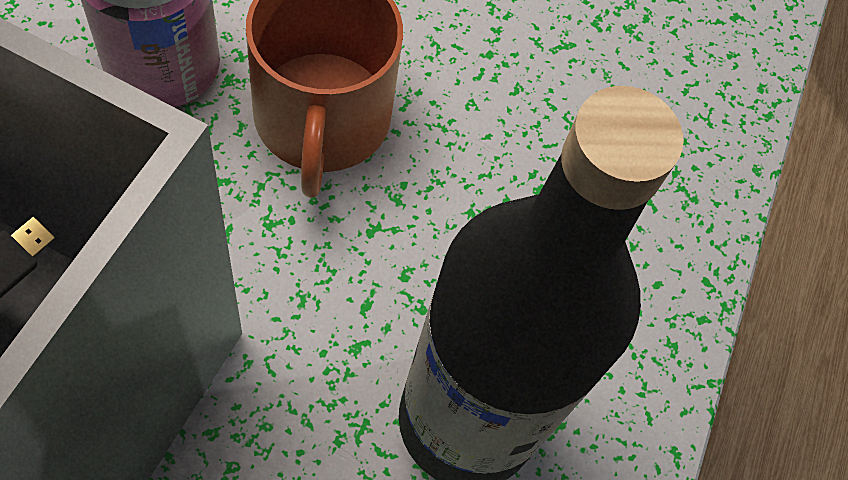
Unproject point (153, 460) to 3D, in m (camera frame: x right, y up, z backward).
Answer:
(-0.135, -0.110, -0.511)

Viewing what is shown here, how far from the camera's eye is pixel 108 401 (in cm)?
40.2

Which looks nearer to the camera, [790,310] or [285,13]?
[285,13]

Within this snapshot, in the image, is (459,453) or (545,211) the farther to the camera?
(459,453)

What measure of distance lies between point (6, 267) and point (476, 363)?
18.7 centimetres

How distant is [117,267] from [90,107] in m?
0.07

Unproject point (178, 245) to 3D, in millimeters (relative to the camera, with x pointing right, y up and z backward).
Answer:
(-93, -2, -391)

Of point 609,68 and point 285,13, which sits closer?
point 285,13

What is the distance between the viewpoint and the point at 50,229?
0.53 m

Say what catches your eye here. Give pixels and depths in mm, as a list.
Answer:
- bottle (537, 297): 340 mm
- plug (21, 252): 404 mm

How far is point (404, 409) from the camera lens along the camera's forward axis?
0.52m

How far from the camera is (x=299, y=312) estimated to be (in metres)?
0.57

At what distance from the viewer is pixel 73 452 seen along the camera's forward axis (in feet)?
1.29

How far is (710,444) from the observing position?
133.4 cm

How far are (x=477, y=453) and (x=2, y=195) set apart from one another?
27.3 centimetres

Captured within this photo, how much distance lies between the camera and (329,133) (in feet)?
1.85

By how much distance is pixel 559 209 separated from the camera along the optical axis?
0.998 ft

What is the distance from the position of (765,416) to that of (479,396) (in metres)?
1.07
